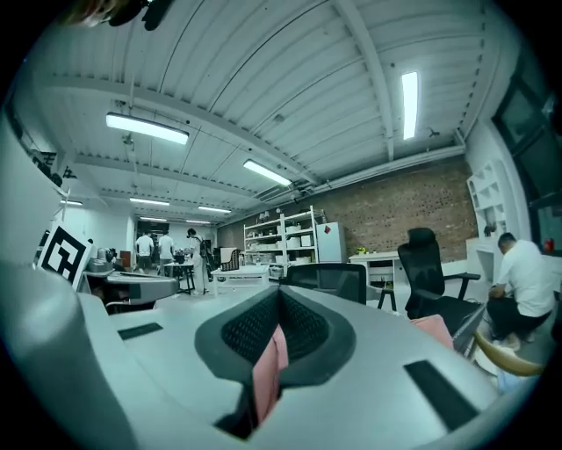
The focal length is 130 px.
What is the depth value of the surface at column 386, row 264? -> Its depth is about 230.2 cm.
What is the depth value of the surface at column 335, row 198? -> Its depth is about 334.1 cm.
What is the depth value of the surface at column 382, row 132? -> Its depth is about 175.8 cm.
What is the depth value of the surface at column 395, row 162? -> Its depth is about 208.5 cm.
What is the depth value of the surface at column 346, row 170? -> Its depth is about 311.2 cm.
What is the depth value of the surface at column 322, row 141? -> Its depth is about 215.5 cm.
